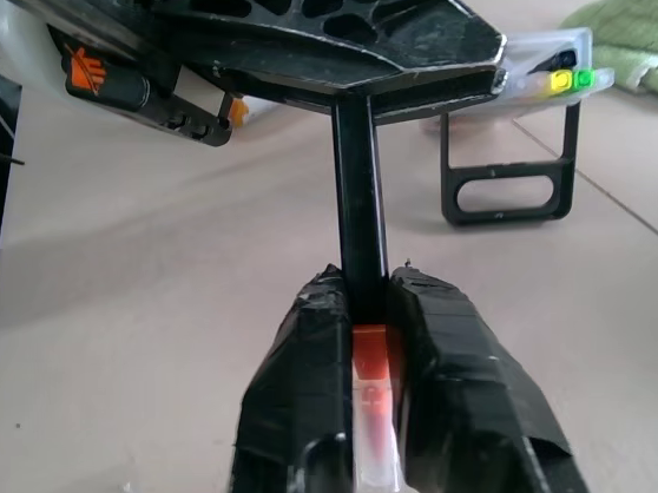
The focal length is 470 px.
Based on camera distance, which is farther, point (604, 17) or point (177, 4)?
point (604, 17)

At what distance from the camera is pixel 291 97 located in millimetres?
95

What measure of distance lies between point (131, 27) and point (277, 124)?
0.901 feet

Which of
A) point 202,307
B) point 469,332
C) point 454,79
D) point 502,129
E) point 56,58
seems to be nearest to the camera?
point 469,332

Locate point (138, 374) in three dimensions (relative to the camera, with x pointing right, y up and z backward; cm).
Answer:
(-9.7, -6.5, -23.2)

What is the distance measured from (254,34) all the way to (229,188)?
9.43 inches

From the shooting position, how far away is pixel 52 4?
0.264ft

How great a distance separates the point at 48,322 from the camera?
10.18 inches

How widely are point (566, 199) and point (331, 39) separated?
0.712 ft

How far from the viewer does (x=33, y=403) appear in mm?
225

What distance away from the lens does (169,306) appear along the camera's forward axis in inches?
10.21

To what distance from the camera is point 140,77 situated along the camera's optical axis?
10.2cm

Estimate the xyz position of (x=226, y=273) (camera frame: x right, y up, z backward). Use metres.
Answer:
(-0.060, -0.016, -0.271)

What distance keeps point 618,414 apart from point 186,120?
0.678ft

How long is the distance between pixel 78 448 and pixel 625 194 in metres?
0.33

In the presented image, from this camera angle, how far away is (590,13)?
0.36m

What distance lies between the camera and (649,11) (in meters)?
0.33

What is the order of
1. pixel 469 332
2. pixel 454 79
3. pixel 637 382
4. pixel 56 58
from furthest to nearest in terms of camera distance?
pixel 637 382 → pixel 56 58 → pixel 454 79 → pixel 469 332

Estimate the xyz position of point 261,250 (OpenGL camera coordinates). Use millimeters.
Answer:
(-41, -3, -281)

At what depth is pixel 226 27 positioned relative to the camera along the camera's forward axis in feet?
0.29

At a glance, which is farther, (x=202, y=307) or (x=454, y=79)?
(x=202, y=307)

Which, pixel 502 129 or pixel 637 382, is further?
pixel 502 129

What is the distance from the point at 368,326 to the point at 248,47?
59mm
